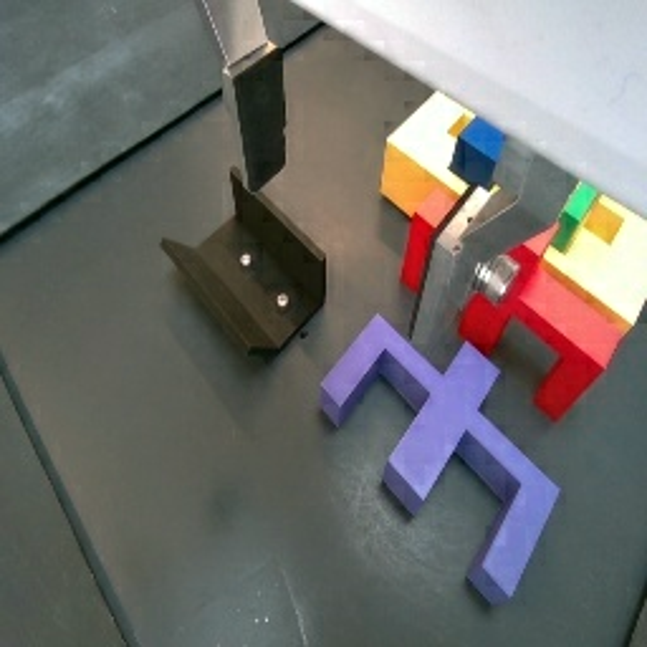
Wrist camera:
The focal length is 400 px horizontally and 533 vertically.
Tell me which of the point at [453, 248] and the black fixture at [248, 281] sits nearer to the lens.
The point at [453, 248].
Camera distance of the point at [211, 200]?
417 millimeters.
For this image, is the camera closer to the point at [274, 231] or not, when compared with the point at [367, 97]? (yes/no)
Yes.
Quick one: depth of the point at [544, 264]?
314 millimeters.
